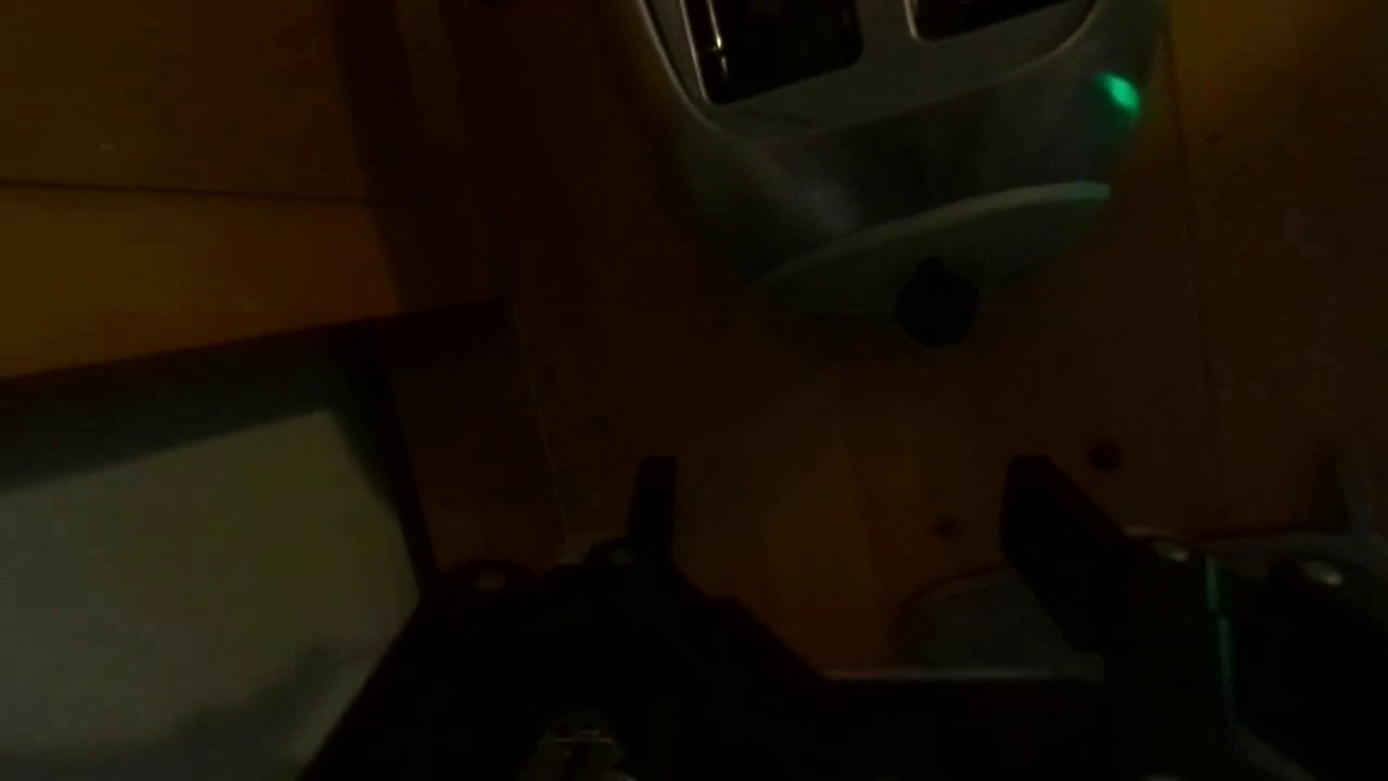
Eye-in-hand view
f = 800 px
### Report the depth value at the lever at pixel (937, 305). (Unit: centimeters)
21.5 cm.

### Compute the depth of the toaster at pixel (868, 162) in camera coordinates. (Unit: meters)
0.187 m.

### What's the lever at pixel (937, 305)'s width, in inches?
0.8 in.

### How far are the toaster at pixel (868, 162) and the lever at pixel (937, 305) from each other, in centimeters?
4.8 cm.

